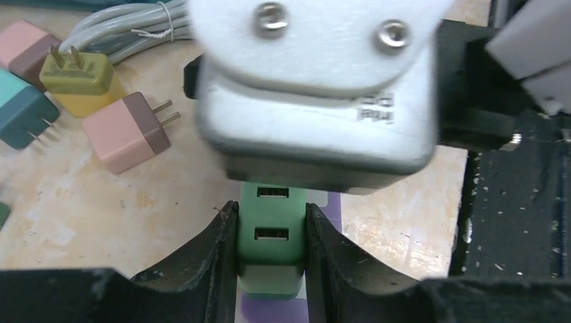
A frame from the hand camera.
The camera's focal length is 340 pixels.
Along the viewing direction, how far away is the point at (413, 183)?
Answer:
approx. 9.9 inches
i need the depth for the point at (3, 140)
Answer:
approx. 8.8 inches
How distant is the point at (413, 183) from the point at (512, 15)?
Answer:
approx. 8.5 inches
Give the depth of the point at (302, 129) relative to the camera.
Answer:
approx. 2.1 inches
Determine whether the point at (204, 157) or the point at (512, 15) is closer to the camera.
Answer:
the point at (204, 157)
How far is the point at (458, 160) from me, looking through this camera?
Answer:
approx. 10.4 inches
Find the distance between the point at (125, 178) and the camera.
Answer:
approx. 9.3 inches
